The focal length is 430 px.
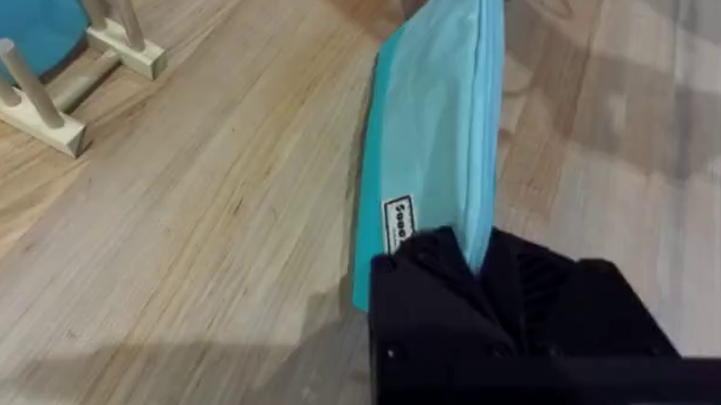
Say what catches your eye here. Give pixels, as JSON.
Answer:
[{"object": "small label", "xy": [400, 223]}, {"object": "fabric", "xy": [479, 260]}]

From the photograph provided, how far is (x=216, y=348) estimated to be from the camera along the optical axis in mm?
221

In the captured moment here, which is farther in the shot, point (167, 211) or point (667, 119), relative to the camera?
point (667, 119)

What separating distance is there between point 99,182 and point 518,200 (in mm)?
267

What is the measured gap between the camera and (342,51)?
12.65 inches

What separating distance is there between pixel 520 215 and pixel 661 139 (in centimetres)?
17.9

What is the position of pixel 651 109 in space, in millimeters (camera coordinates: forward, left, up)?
(390, -265, 85)

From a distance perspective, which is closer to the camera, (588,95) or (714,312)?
(714,312)

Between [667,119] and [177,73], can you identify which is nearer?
[177,73]

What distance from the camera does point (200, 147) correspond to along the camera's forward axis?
262 mm

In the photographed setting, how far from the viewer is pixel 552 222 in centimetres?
30.9

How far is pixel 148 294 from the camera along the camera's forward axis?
8.77 inches

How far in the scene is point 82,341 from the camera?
0.680 feet

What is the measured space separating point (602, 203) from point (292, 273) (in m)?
0.242

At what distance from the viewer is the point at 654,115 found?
15.26 inches

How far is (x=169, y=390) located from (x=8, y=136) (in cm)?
16.4

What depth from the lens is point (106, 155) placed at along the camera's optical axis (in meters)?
0.246

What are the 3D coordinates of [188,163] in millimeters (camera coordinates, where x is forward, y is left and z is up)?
(256, 102, 23)
